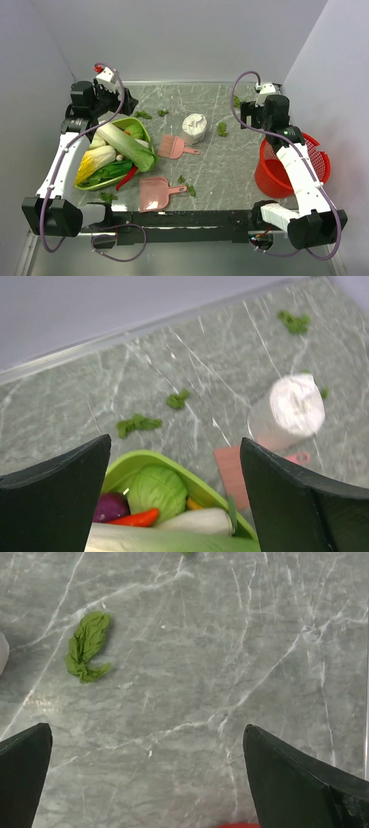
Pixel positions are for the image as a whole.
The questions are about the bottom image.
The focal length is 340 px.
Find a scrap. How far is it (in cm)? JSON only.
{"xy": [88, 646], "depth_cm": 39.0}
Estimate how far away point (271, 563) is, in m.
0.44
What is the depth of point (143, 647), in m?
0.41
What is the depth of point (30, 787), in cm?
12.5
